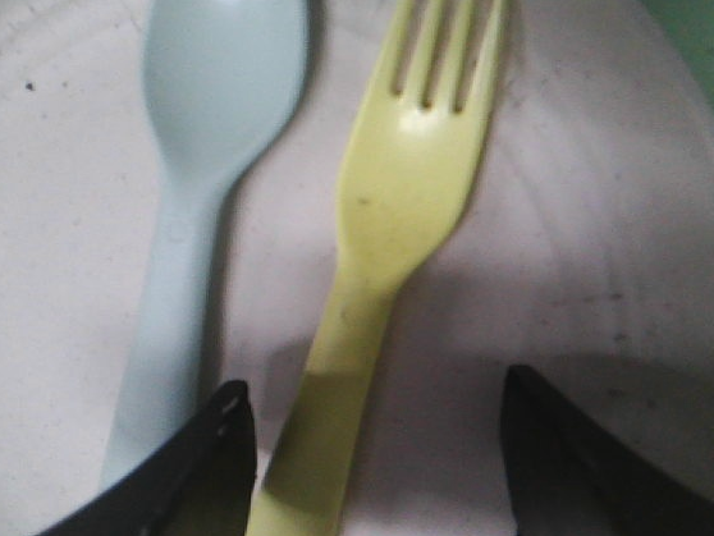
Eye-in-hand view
Prompt: Given 6 cm, is the plate near (607, 252) nearer the camera than that? Write 1 for yes and 0 for no.
Response: 0

Prompt: What depth does the camera see the fork near (389, 252) at? Give it in cm. Number only.
Response: 11.4

Prompt: Depth of the surface at (385, 303) from the viewer? Give it in cm. Number only.
Response: 11.6

Prompt: Depth to the surface at (709, 149), please. Give it in cm. Number only.
Response: 10.6

